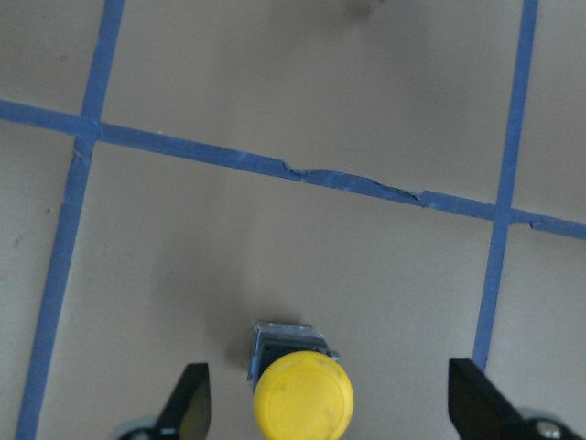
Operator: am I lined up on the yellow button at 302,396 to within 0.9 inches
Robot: Yes.
